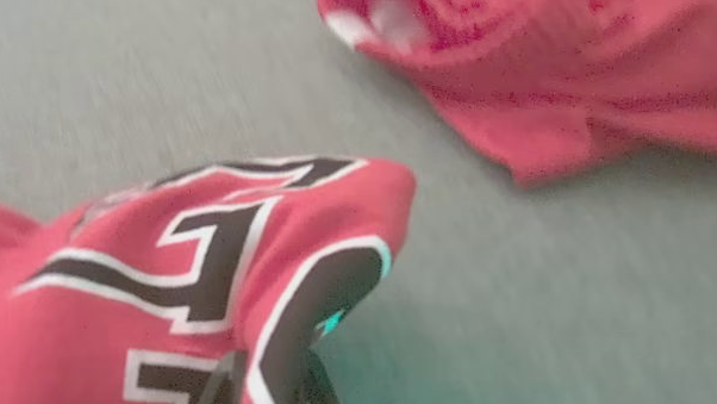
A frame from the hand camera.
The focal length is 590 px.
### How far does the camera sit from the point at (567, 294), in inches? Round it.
6

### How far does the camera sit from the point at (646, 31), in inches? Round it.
7

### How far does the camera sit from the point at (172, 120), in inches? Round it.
8

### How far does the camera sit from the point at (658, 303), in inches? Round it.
6

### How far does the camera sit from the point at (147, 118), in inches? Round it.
8

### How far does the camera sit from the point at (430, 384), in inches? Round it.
5

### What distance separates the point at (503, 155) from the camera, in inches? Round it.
7

